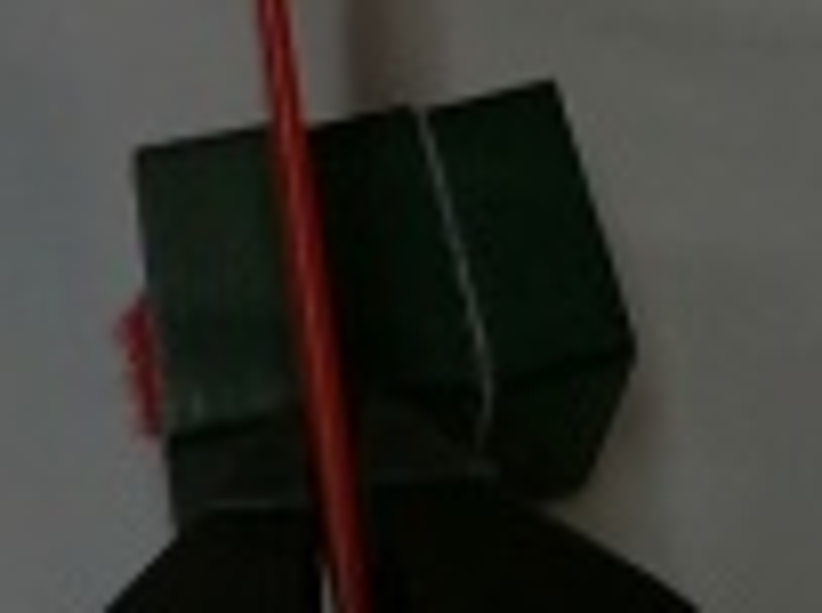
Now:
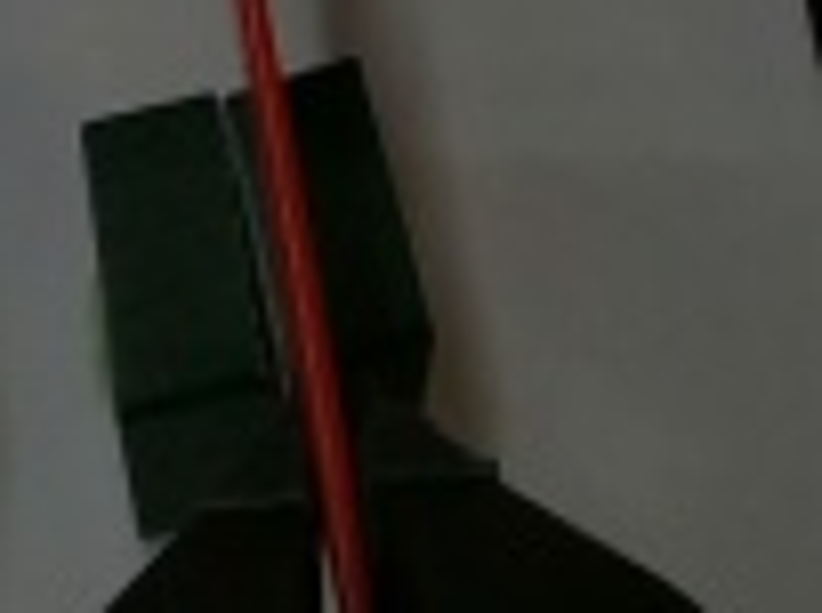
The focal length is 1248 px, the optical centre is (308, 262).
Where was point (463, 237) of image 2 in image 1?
[643, 285]
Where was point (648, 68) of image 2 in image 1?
out of view
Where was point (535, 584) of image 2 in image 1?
on the gripper
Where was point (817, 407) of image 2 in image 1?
out of view
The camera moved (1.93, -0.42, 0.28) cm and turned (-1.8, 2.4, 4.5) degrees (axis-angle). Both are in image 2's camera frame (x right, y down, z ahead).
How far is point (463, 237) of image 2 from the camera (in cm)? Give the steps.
Same point in image 1: (643, 285)
Lens distortion: small
With the camera's turn undone = (643, 285) rotated by (1.8, -2.4, -4.5) degrees = (587, 222)
Shift in x = 587 - 463 = 124 px
Pixels from centre = 587 - 308 = 279 px
Depth = (focal length · move right - pixels from centre · move ahead) / shift = (1248 · 1.93 - 279 · 0.28) / 124 = (2408.64 - 78.12) / 124 = 2330.52 / 124 = 18.8 cm
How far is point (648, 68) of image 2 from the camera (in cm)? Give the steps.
Same point in image 1: out of view, so can't triangulate
Estimated depth ≈ 20.0 cm
